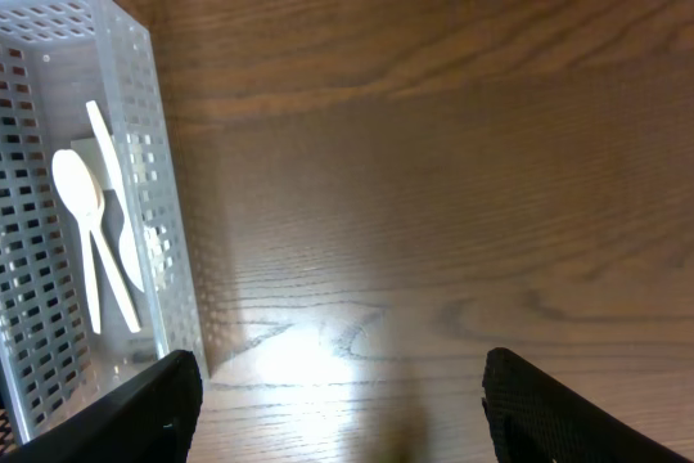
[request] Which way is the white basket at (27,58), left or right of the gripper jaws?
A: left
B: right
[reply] A: left
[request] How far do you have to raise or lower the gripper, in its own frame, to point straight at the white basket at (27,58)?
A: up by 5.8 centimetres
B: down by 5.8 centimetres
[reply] A: up by 5.8 centimetres
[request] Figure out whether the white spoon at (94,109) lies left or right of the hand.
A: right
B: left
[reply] B: left
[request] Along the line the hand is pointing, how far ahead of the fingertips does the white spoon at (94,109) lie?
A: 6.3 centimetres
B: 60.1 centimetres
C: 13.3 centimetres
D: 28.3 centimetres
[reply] D: 28.3 centimetres
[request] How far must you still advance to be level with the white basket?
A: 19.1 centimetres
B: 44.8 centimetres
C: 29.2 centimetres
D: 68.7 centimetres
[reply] C: 29.2 centimetres
